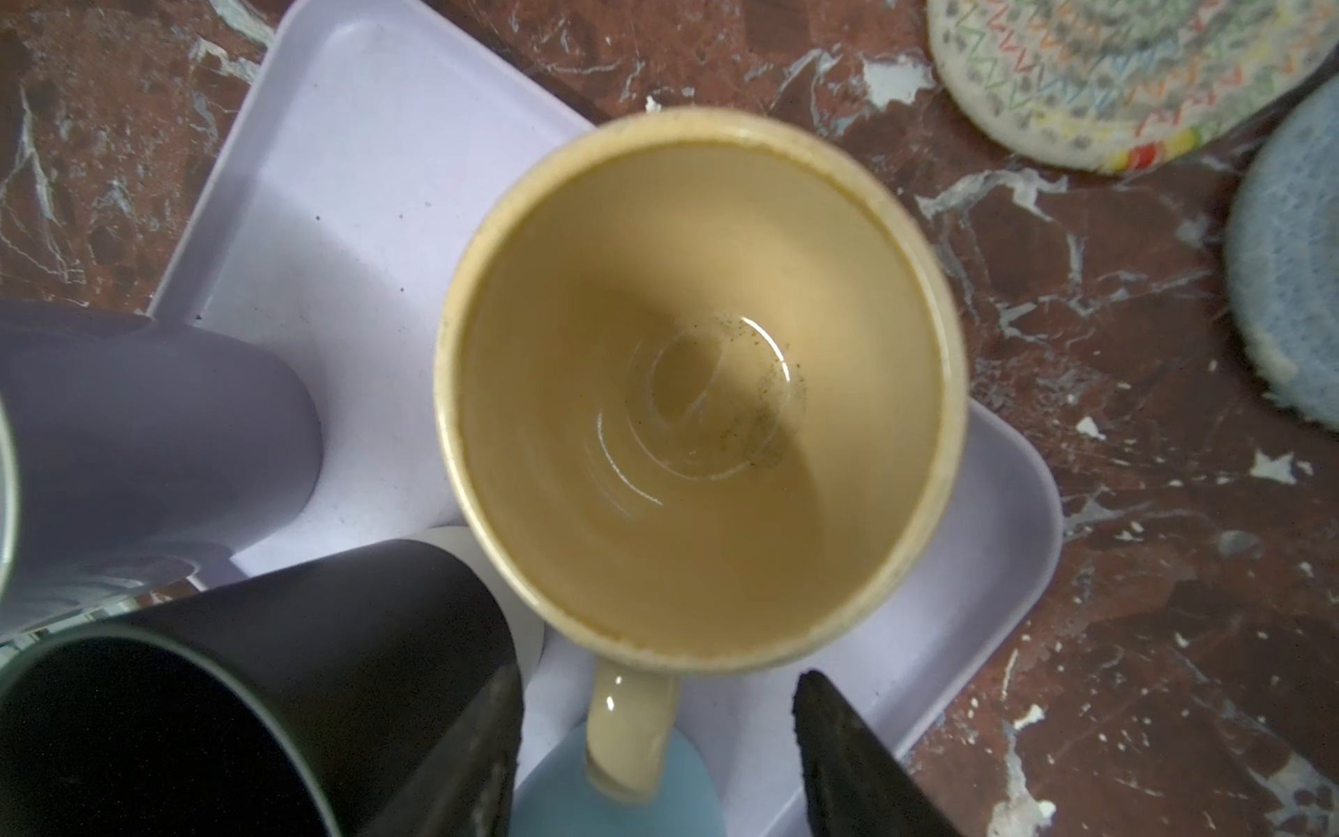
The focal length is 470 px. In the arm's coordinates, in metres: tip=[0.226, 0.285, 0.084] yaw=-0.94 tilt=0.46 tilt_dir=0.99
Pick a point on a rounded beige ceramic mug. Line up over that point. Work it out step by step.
Rounded beige ceramic mug: at (694, 393)
Going straight down, the gripper lands at: (656, 690)
Gap right in the picture: about 0.002 m
Gap up in the picture: about 0.058 m
Picture right, in the arm's axes = (cos(yaw), sin(yaw)) = (cos(-0.94), sin(-0.94)) = (0.590, -0.808)
Picture up, in the arm's axes = (-sin(yaw), cos(yaw)) = (0.808, 0.590)
Move = gap right * picture right + gap up * picture up = 0.002 * (0.590, -0.808) + 0.058 * (0.808, 0.590) = (0.048, 0.033) m
Goal = tip + move = (0.226, 0.285) + (0.048, 0.033) = (0.274, 0.318) m
Distance to move = sqrt(0.048^2 + 0.033^2) = 0.058 m
Lined up to begin with (within 0.02 m)? 0.058 >= 0.02, so no
